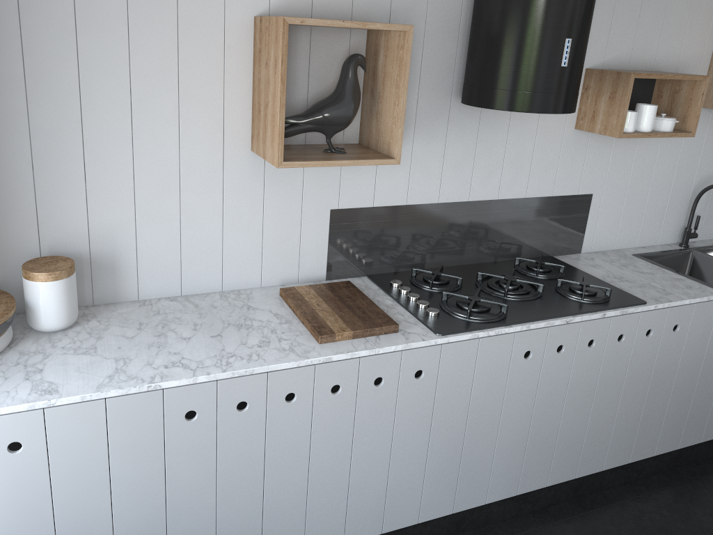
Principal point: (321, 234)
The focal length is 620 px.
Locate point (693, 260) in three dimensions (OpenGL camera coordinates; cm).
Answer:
(189, -13, -312)

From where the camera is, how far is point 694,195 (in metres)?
3.18

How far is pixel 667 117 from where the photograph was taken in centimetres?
266

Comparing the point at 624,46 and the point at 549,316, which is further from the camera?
the point at 624,46

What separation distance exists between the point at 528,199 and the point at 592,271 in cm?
44

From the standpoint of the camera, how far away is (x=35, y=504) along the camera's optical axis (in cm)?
168

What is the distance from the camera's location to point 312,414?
1.95 metres

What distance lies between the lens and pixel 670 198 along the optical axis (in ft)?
10.2

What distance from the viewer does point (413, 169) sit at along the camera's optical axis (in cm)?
248

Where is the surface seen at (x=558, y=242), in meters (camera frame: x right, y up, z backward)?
(1.12, -0.04, -2.91)

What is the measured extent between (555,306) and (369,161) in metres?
0.95

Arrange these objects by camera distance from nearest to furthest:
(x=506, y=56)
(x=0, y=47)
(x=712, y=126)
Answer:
(x=0, y=47) < (x=506, y=56) < (x=712, y=126)

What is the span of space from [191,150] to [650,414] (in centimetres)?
221

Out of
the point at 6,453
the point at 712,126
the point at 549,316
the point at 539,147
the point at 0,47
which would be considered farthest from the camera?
the point at 712,126

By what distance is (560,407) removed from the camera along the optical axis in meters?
2.40

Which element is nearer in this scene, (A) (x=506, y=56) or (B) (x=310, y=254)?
(A) (x=506, y=56)

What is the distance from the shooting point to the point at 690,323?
2.56 m

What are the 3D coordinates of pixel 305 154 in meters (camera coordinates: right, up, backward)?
(-0.05, 0.27, -2.07)

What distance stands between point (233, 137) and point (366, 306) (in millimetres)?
762

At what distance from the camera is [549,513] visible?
2547 mm

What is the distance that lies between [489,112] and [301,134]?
82 cm

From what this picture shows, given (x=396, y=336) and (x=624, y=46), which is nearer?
(x=396, y=336)

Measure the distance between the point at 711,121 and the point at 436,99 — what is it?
1.61m
